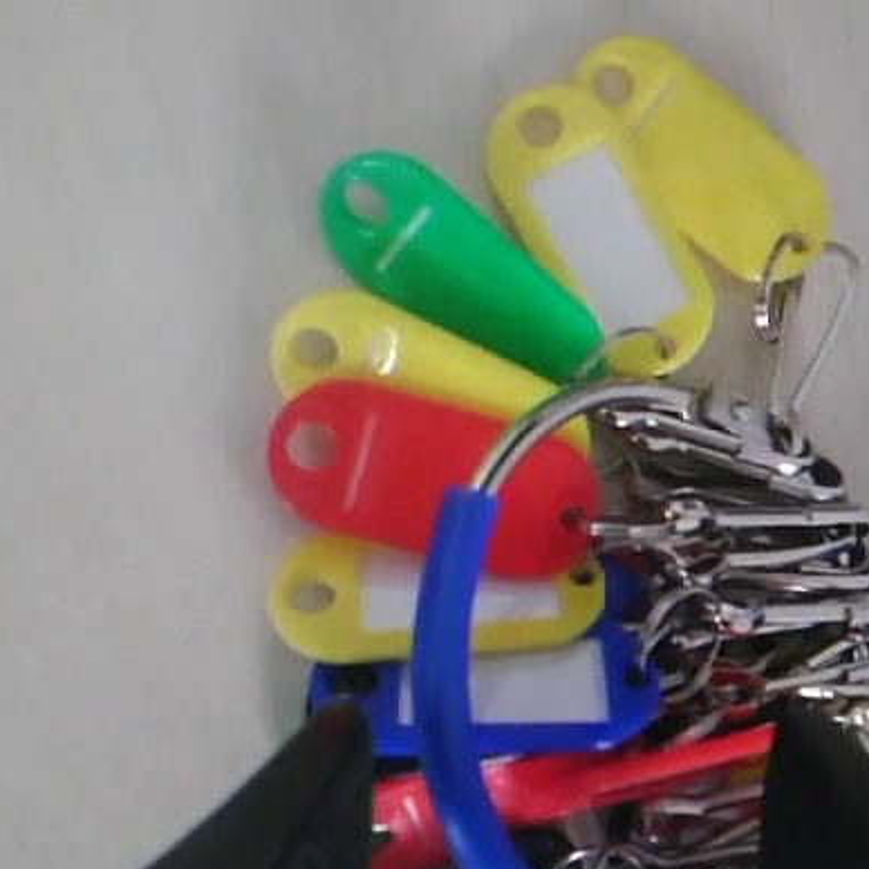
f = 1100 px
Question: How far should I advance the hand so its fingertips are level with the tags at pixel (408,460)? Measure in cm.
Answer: About 4.6 cm, forward only.

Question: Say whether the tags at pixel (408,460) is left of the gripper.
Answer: Yes.

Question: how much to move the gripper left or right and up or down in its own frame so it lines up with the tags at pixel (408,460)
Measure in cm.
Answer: You'd move 2.4 cm to the left and 2.2 cm up.

